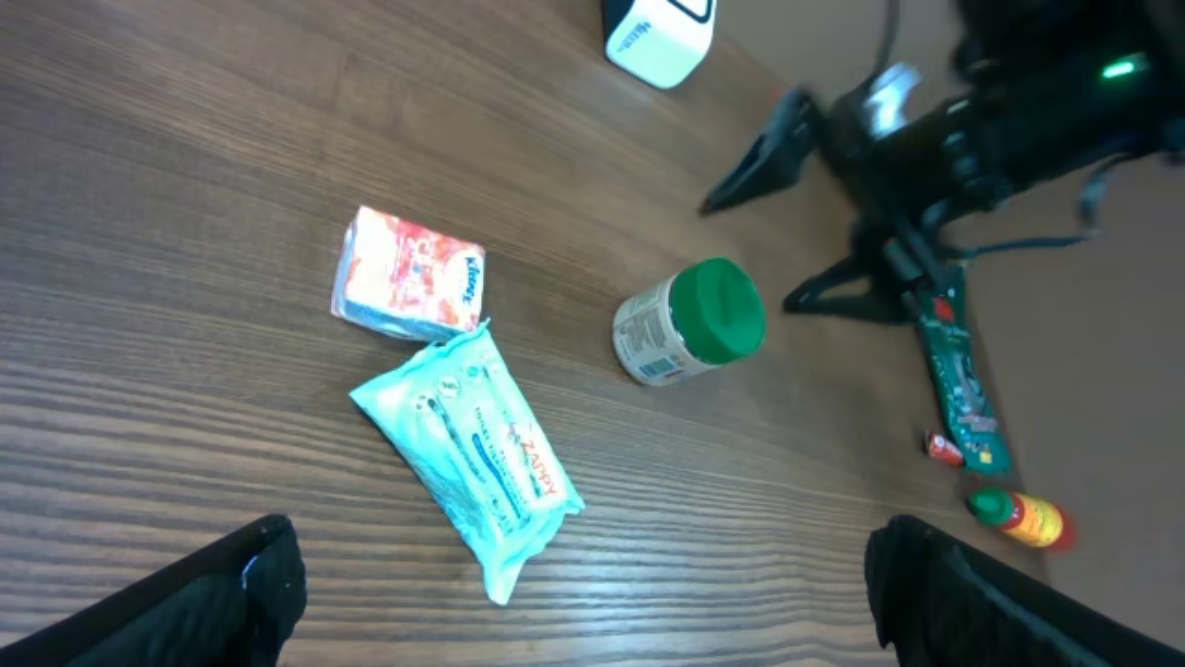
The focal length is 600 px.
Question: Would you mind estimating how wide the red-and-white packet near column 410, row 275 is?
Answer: roughly 7.2 cm

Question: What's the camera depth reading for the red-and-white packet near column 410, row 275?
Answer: roughly 30.5 cm

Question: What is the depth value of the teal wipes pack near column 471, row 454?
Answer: roughly 29.3 cm

